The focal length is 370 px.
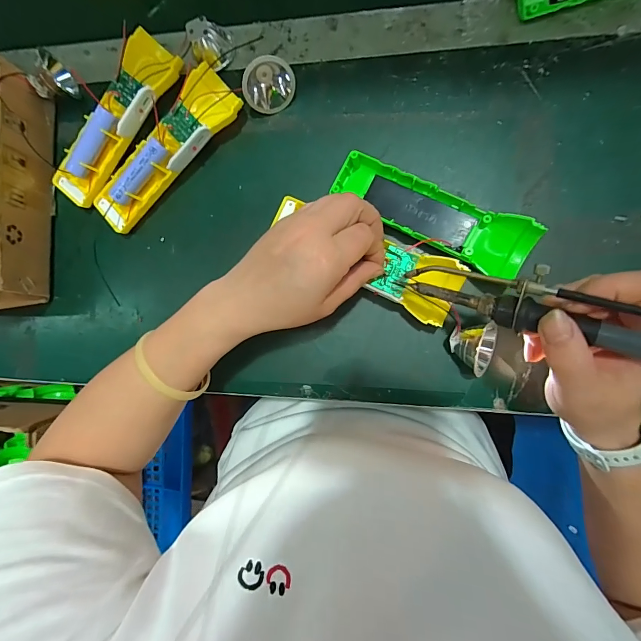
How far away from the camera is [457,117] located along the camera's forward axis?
0.31 metres

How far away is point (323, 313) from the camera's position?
26.3cm

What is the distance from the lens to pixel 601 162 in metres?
0.29

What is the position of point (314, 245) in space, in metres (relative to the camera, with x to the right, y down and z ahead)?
(-0.004, -0.048, 0.236)

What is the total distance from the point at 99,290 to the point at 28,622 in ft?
0.88

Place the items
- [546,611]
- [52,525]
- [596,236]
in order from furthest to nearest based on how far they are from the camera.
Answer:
[596,236] > [52,525] > [546,611]

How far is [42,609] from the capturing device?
0.17 meters

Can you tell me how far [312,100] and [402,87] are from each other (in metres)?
0.08

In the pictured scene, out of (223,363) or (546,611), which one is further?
(223,363)

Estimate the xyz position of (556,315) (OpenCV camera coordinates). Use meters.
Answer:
(0.127, -0.003, 0.199)

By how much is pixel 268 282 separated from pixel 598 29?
32.8cm

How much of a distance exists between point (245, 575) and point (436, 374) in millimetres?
204

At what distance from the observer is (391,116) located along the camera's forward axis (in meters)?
0.32

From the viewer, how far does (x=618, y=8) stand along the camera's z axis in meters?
0.29

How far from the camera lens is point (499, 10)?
302 millimetres

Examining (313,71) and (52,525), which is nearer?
(52,525)

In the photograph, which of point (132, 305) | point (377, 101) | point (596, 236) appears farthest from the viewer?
point (132, 305)

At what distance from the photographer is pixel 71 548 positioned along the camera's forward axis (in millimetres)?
201

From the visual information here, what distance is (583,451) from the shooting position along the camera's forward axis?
0.827 ft

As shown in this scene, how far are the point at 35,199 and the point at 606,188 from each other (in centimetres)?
49.6

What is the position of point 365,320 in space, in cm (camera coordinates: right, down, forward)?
(3.9, 0.0, 32.1)

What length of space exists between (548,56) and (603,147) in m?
0.09

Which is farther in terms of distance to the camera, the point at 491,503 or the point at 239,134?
the point at 239,134
